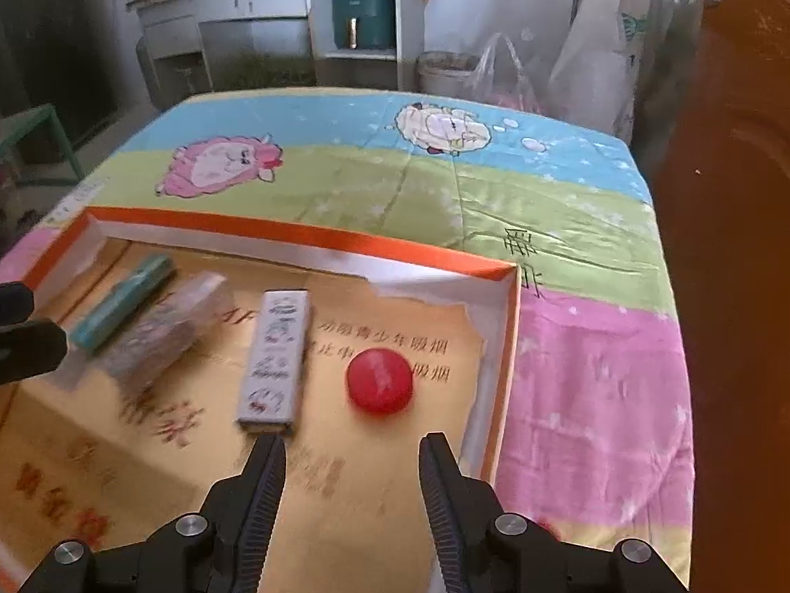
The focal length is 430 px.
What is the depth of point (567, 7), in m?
1.158
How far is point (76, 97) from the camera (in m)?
1.846
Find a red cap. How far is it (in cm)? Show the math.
Pixel: (380, 376)
Endpoints: (346, 381), (412, 381)
Span in pixels = 412 - 346 = 66 px
True span ≈ 2.9 cm
Distance from the camera = focal length × true span / span in pixels = 430 × 2.9 / 66 = 18.9 cm
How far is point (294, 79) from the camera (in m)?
1.510
